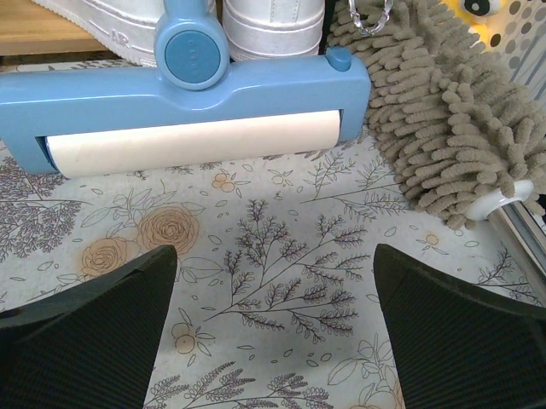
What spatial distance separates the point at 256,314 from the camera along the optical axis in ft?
0.630

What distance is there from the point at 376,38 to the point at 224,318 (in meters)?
0.225

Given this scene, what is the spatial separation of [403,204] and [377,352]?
4.13 inches

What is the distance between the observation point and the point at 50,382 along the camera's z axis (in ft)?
0.221

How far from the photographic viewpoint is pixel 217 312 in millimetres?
190

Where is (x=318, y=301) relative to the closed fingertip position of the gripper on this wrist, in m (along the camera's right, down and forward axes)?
(0.027, 0.037, 0.050)

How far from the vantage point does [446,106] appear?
21.3 centimetres

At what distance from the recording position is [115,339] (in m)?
0.093

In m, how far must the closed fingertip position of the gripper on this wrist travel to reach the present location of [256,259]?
0.062

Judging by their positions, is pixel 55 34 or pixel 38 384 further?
pixel 55 34

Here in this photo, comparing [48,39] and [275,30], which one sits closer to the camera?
[275,30]

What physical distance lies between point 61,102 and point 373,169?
0.207 metres

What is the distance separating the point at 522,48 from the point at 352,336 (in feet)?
1.070

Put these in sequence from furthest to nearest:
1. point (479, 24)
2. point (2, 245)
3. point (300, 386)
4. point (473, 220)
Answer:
1. point (479, 24)
2. point (473, 220)
3. point (2, 245)
4. point (300, 386)

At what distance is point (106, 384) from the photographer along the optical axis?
0.289ft

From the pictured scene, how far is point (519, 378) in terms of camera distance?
0.199 feet

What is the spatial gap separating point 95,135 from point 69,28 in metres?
0.115

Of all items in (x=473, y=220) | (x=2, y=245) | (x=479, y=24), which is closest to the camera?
(x=2, y=245)

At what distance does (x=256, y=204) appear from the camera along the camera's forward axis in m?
0.228

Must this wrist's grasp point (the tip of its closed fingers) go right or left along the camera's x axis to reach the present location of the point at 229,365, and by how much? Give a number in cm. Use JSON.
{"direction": "left", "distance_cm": 2.4}

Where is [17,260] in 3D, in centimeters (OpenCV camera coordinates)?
(-15.2, 3.0, 19.4)

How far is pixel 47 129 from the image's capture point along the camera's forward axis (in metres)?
0.189

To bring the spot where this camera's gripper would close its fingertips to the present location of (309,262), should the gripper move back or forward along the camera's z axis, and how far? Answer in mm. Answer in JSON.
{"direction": "forward", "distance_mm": 62}

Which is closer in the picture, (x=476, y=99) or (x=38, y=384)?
(x=38, y=384)

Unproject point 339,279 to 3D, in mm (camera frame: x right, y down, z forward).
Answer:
(41, 44, 208)

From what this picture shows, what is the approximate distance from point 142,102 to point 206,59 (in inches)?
1.76

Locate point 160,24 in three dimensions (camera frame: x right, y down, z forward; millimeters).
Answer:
(-58, -94, 167)
